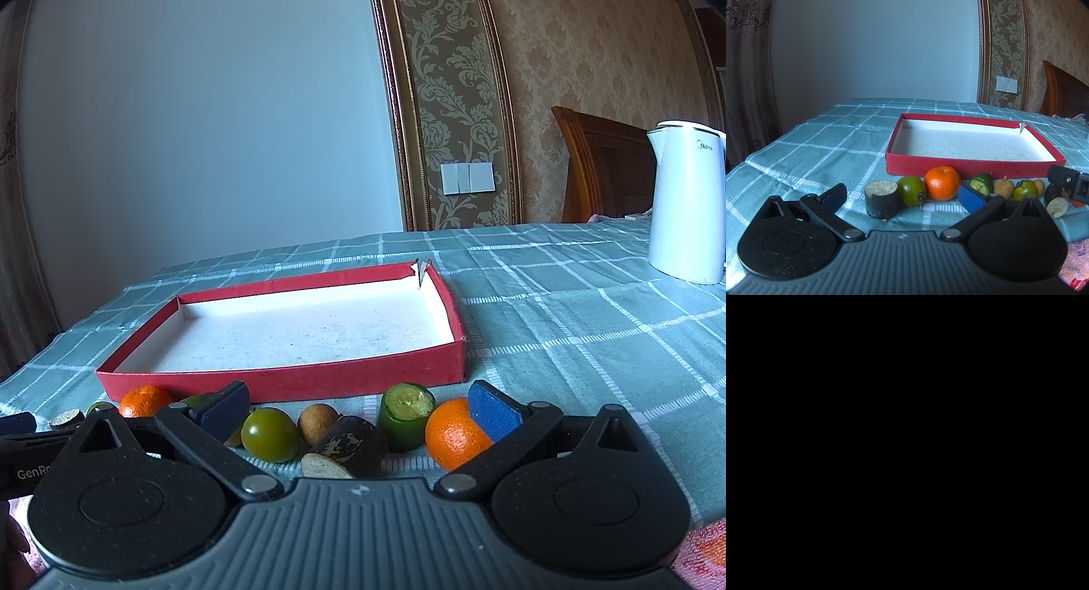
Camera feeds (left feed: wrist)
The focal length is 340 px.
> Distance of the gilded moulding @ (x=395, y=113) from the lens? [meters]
About 0.80 m
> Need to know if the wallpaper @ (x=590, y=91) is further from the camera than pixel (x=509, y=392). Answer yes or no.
Yes
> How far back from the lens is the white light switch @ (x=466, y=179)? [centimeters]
About 90 cm
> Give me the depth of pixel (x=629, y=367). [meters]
About 0.20 m
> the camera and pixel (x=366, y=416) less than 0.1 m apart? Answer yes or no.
No
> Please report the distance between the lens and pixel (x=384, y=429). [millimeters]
About 178 mm
